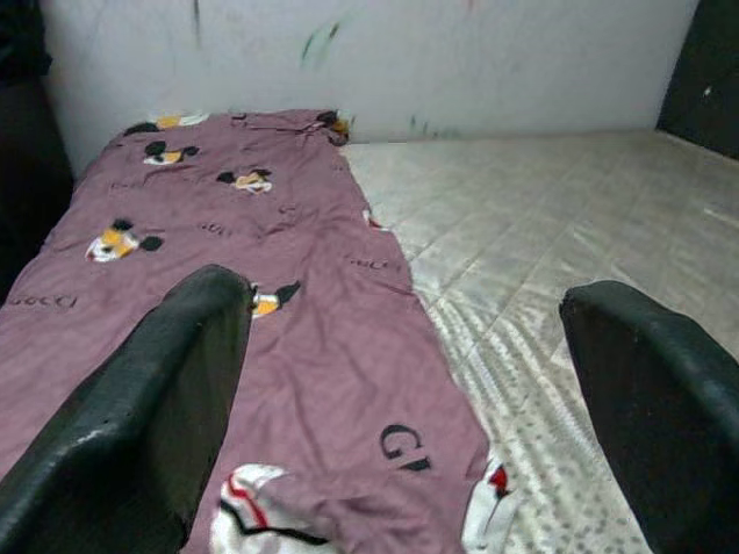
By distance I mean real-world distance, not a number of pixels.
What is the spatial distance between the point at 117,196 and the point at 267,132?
443mm

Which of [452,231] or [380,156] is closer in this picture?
[452,231]

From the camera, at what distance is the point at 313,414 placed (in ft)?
1.771

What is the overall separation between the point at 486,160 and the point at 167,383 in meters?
1.356

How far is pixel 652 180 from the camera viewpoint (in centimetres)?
123.0

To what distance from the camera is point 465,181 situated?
1.190 m

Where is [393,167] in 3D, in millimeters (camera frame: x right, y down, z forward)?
(64, -289, 1257)

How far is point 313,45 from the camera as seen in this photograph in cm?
128.5

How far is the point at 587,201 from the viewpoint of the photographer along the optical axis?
110.4 cm

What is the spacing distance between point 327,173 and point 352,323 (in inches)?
22.74

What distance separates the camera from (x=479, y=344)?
0.678 metres

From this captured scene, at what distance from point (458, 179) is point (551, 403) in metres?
0.737

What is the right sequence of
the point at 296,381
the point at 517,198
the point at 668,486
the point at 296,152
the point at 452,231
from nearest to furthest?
the point at 668,486
the point at 296,381
the point at 452,231
the point at 517,198
the point at 296,152

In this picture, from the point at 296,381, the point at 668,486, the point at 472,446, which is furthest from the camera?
the point at 296,381

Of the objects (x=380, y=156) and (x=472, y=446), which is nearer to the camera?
(x=472, y=446)

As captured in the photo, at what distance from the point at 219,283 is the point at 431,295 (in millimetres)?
698

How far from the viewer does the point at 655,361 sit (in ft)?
0.233

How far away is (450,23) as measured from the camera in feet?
4.354

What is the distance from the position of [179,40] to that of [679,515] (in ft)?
4.642

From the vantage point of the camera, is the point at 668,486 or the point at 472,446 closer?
the point at 668,486

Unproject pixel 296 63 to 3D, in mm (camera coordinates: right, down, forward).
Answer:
(-199, -589, 1299)

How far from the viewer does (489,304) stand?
2.480ft

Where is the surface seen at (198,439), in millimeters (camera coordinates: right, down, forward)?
(-27, 26, 75)
